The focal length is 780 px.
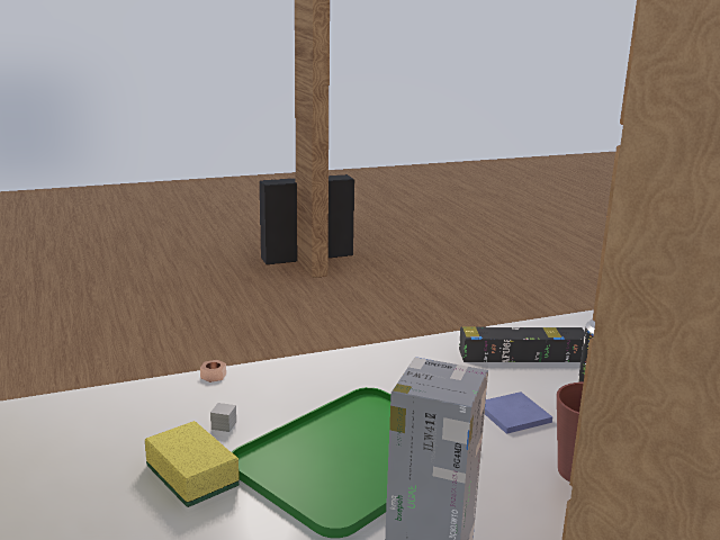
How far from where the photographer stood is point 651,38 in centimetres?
48.0

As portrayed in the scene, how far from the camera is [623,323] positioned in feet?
1.77

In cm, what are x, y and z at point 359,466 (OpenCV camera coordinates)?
(-0.1, 22.8, 91.1)

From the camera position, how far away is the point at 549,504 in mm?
856

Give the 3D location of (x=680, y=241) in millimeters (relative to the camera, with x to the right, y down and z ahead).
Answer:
(204, -18, 496)

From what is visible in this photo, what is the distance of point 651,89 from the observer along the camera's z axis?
488 mm

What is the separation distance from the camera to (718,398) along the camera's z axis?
50.1cm

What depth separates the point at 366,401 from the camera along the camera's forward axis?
3.449ft

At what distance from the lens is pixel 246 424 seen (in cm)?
99.6

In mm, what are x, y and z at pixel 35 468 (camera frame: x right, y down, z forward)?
(-370, 227, 900)

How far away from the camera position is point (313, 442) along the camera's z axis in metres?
0.95

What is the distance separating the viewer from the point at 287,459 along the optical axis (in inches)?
36.26

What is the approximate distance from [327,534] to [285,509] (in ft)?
0.20

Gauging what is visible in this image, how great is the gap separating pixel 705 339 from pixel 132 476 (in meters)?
0.65

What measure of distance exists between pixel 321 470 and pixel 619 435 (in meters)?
0.42
